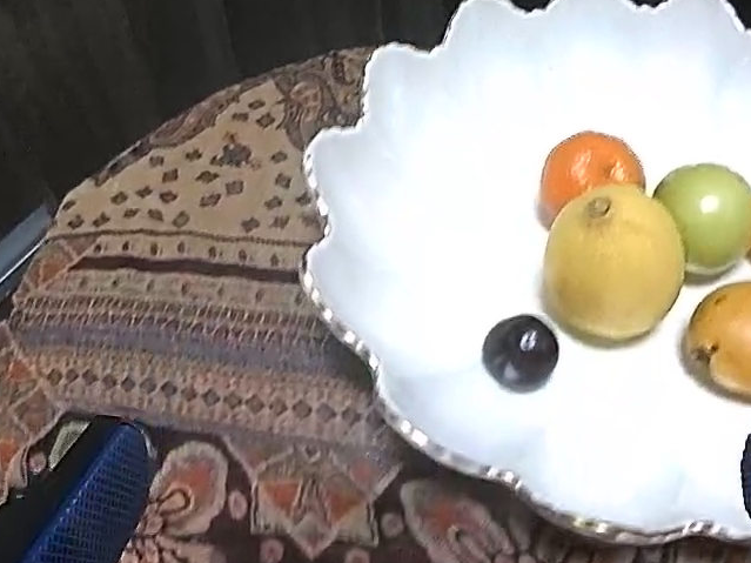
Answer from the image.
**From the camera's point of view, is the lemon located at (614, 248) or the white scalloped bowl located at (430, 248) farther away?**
The white scalloped bowl.

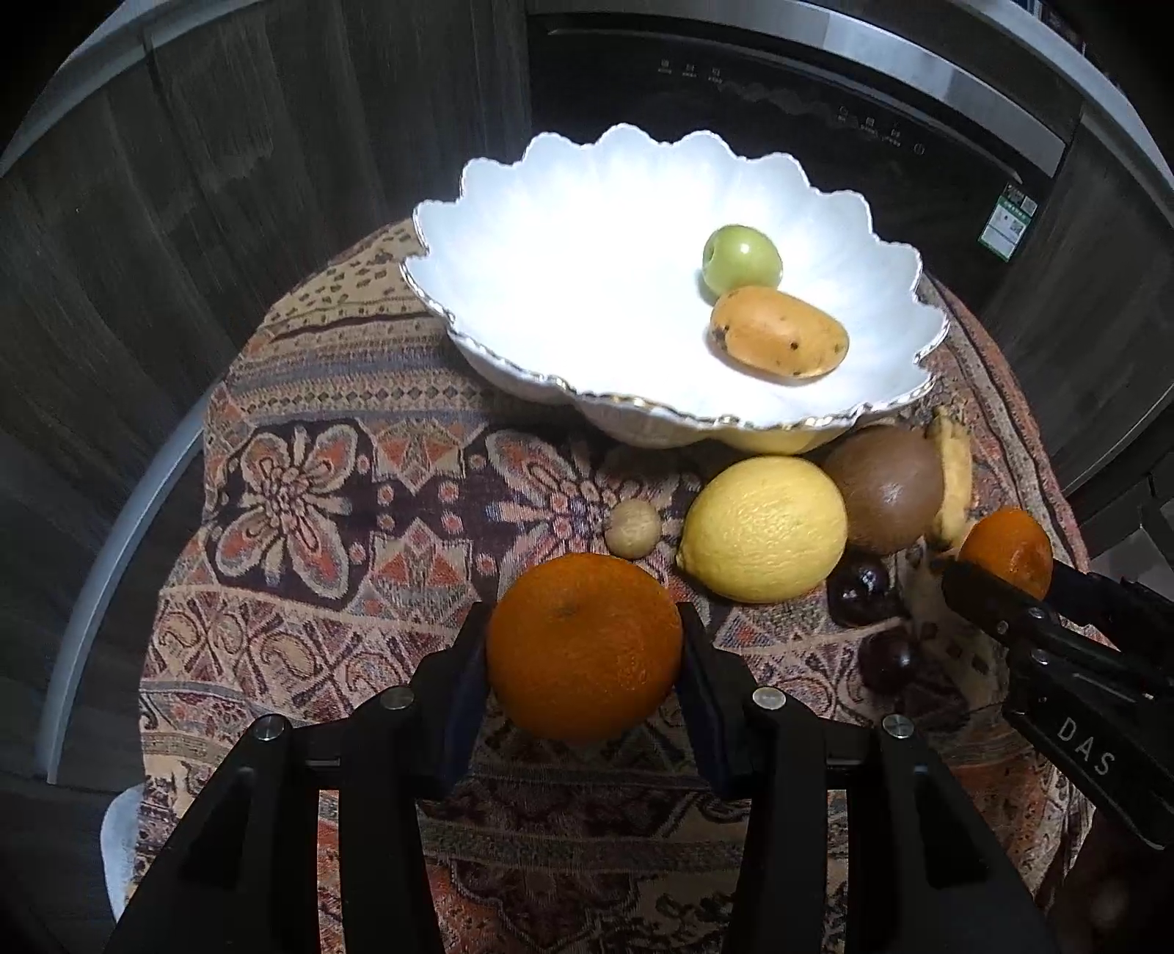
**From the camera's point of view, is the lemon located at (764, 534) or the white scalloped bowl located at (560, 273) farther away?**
The white scalloped bowl.

